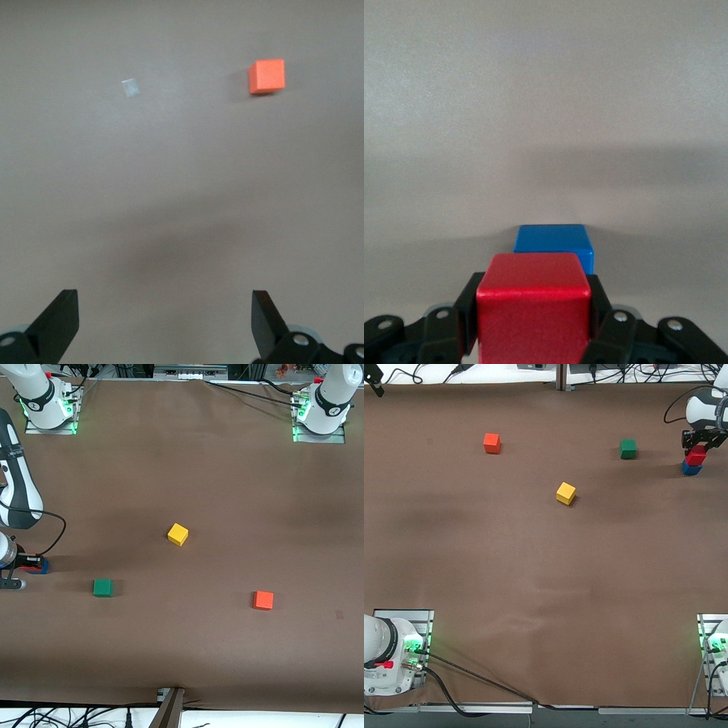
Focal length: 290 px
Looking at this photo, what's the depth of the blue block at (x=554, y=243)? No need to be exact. 8 inches
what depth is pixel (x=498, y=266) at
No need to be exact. 6 inches
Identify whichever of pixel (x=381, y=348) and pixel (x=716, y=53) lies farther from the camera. pixel (x=716, y=53)
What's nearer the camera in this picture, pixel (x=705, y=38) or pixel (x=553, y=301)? pixel (x=553, y=301)
